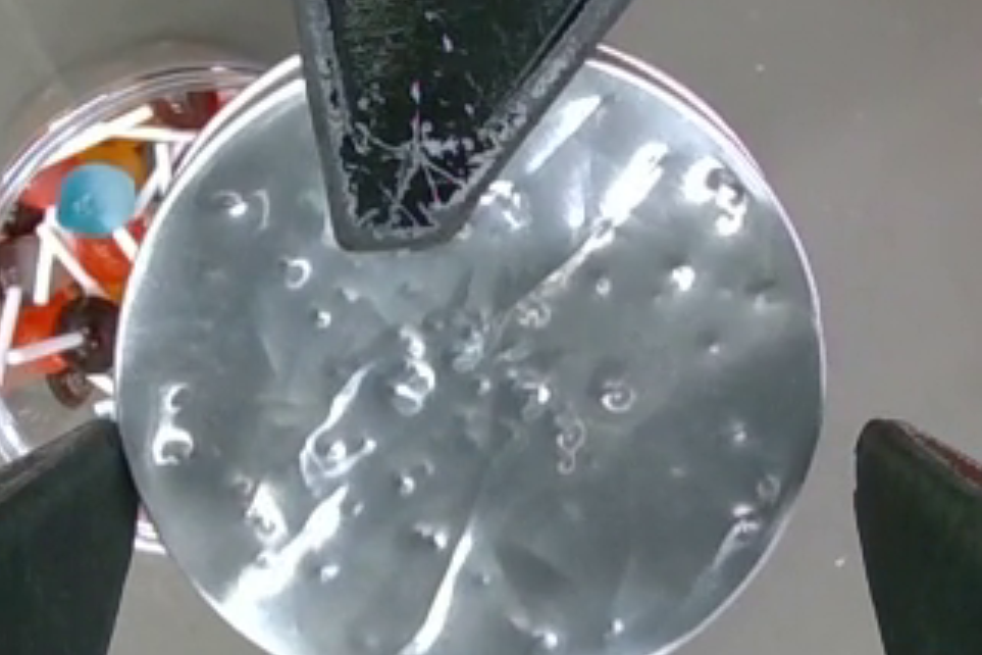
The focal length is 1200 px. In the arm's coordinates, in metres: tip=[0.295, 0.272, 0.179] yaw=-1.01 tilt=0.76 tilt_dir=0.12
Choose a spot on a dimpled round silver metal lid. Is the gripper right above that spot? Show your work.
Dimpled round silver metal lid: at (469, 472)
Going straight down, the gripper lands at: (496, 448)
Gap right in the picture ≈ -0.005 m
Gap up in the picture ≈ -0.002 m
Picture right, in the arm's axes = (cos(yaw), sin(yaw)) = (cos(-1.01), sin(-1.01)) = (0.532, -0.847)
Picture up, in the arm's axes = (-sin(yaw), cos(yaw)) = (0.847, 0.532)
Move = gap right × picture right + gap up × picture up = -0.005 × (0.532, -0.847) + (-0.002) × (0.847, 0.532) = (-0.004, 0.003) m
Goal = tip + move = (0.295, 0.272) + (-0.004, 0.003) = (0.291, 0.275) m
Length of the move = √((-0.004)² + 0.003²) = 0.005 m
Lined up (within 0.02 m)? 0.005 < 0.02, so yes
